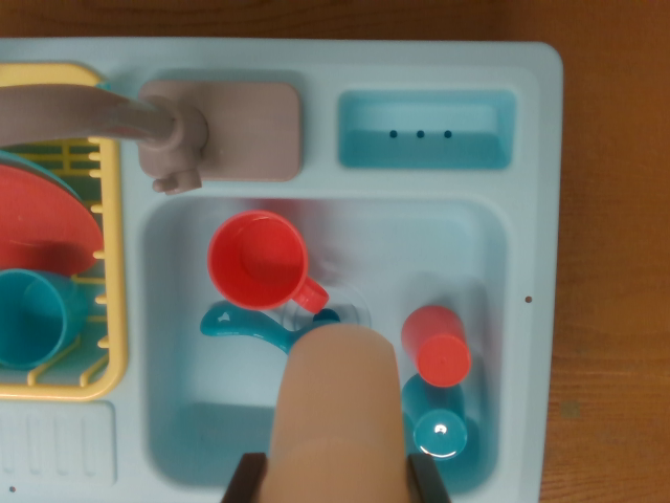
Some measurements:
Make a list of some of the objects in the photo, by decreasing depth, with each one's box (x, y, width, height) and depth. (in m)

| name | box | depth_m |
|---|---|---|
| blue cup | [0, 269, 88, 101] | 0.417 |
| red cup | [208, 211, 121, 102] | 0.408 |
| blue spoon | [200, 301, 139, 52] | 0.400 |
| red plate | [0, 165, 104, 111] | 0.387 |
| yellow dish rack | [0, 63, 128, 338] | 0.377 |
| blue cup | [402, 374, 66, 87] | 0.366 |
| red cup | [402, 306, 69, 82] | 0.361 |
| light blue toy sink | [0, 39, 562, 464] | 0.341 |
| gray toy faucet | [0, 81, 302, 114] | 0.294 |

